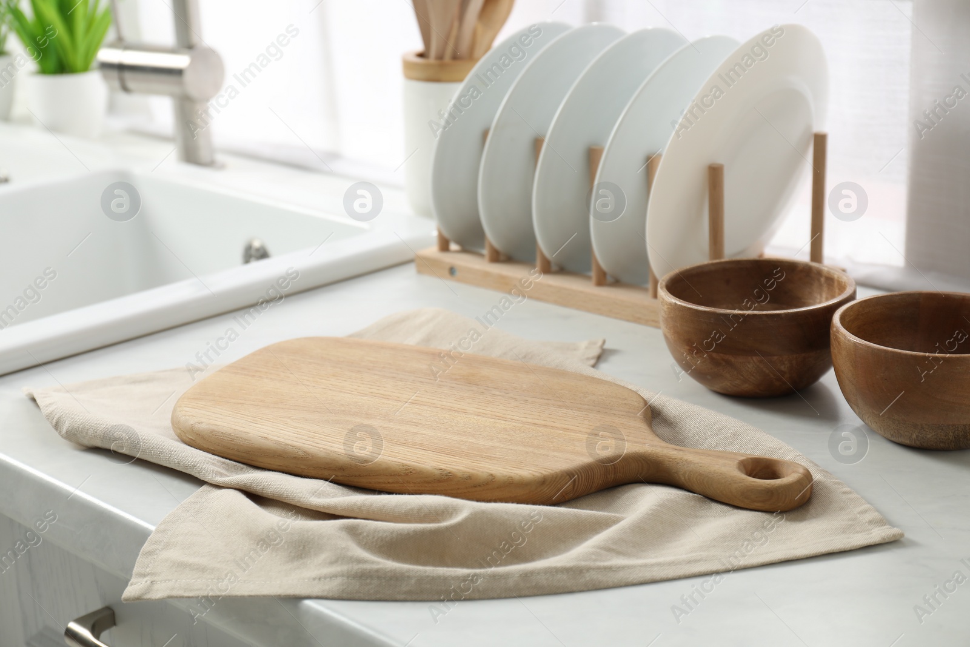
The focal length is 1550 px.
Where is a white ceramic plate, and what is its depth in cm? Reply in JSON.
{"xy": [747, 147], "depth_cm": 118.9}
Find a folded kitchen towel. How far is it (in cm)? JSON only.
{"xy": [434, 527], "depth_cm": 87.1}
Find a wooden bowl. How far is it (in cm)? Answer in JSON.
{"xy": [753, 322], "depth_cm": 100.9}
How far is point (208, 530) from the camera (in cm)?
90.2
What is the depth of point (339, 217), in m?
1.46
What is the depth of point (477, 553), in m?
0.87
